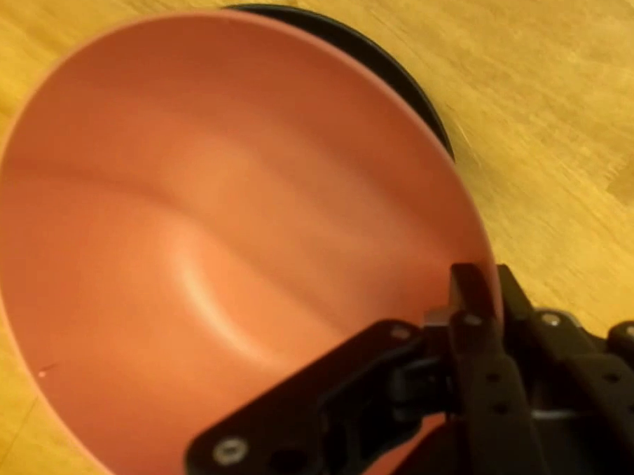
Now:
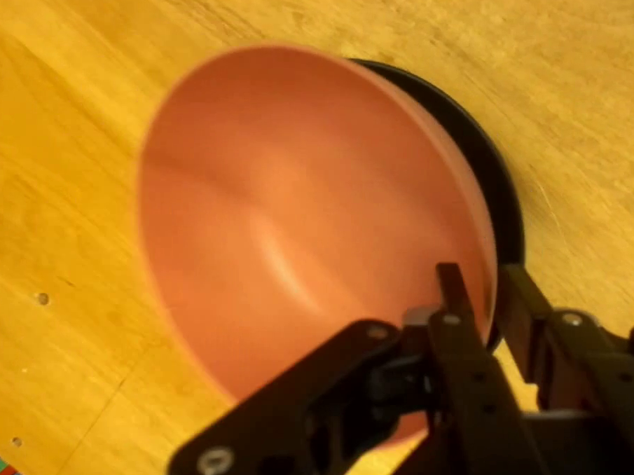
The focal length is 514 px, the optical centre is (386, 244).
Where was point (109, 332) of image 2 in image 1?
hidden
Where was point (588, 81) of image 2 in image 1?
[496, 14]
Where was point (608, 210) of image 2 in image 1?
[526, 145]
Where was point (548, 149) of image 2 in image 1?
[463, 87]
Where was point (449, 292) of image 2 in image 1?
on the gripper
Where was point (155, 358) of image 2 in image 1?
hidden
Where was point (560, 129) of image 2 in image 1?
[472, 66]
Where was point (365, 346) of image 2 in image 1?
on the gripper
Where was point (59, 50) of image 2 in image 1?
out of view
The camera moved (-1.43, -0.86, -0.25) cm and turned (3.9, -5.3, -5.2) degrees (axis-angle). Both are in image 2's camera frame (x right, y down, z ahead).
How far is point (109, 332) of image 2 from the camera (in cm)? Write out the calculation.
In image 1: hidden, so can't triangulate
Depth by eye ≈ 36.5 cm
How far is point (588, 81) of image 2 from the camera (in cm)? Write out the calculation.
In image 1: (496, 14)
Lens distortion: small
Without the rotation = (496, 14) rotated by (-3.9, 5.3, 5.2) degrees = (562, 62)
Disparity in x = 562 - 588 = -26 px
Pixels from centre = 562 - 386 = 176 px
Depth = (focal length * move right - pixels from centre * move ahead) / disparity = (514 * (-1.43) - 176 * (-0.25)) / (-26) = (-735.02 - (-44)) / (-26) = -691.02 / (-26) = 26.6 cm
